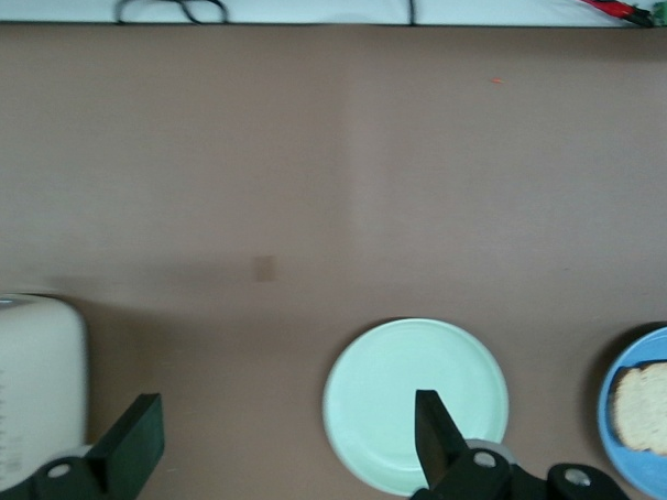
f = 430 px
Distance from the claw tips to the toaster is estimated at 359 millimetres.
